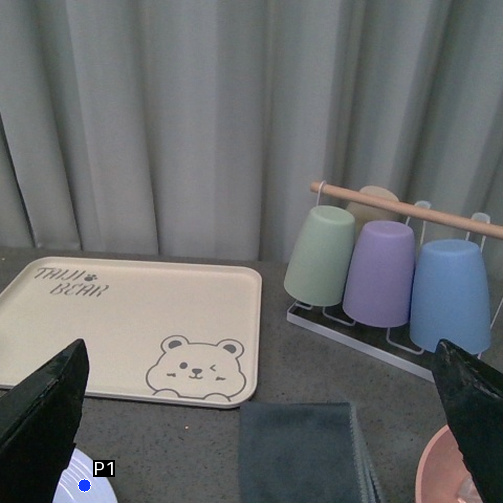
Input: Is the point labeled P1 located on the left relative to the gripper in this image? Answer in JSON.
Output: {"answer": true}
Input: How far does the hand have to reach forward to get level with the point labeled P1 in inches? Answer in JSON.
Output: {"answer_in": 4.9}
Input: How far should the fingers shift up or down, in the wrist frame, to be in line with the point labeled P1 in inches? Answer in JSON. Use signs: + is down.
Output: {"down_in": 10.4}
